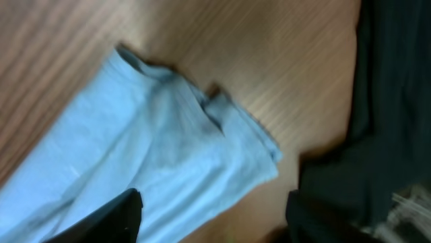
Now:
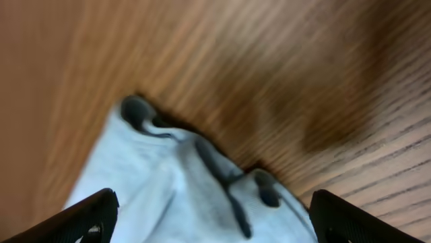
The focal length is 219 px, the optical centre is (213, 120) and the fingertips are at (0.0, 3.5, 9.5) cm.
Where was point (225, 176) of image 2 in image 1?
[198, 103]
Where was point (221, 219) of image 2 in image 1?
[205, 129]
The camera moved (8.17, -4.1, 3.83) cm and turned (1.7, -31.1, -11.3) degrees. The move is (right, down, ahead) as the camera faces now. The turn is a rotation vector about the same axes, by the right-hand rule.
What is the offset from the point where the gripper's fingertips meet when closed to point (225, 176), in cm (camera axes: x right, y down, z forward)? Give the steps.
Same point in image 1: (198, 103)
Lens distortion: small
Corrected for the turn = (198, 103) rotated by (-1.7, 31.1, 11.3) degrees = (328, 118)
Disparity in x = 328 − 225 = 103 px
Pixels from centre = 328 − 213 = 115 px
Depth = (focal length × move right − pixels from centre × move ahead) / disparity = (219 × 8.17 − 115 × 3.83) / 103 = (1789.23 − 440.45) / 103 = 1348.78 / 103 = 13.1 cm
Right of the camera = (x − centre x) × depth / focal length = (225 − 213) × 13.1 / 219 = 0.7 cm
Down from the camera = (y − centre y) × depth / focal length = (176 − 120) × 13.1 / 219 = 3.3 cm
Offset = (right, down, depth) − fingertips = (0.7, 3.3, 13.1) − (0.0, 3.5, 9.5) = (0.7, -0.2, 3.6) cm
Is that point where the fingertips would close? no
